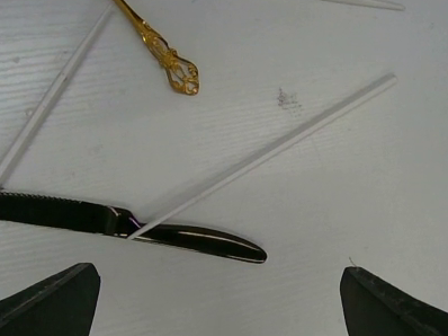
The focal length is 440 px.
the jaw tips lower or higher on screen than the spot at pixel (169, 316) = Higher
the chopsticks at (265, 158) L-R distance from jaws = Right: 2.4 cm
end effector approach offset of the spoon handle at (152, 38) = 17.5 cm
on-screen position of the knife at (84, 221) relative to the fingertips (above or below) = Above
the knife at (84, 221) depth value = 27.3 cm
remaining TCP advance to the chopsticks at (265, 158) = 14.8 cm
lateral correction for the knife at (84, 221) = Left: 8.9 cm
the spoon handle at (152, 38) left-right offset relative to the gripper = Left: 4.7 cm
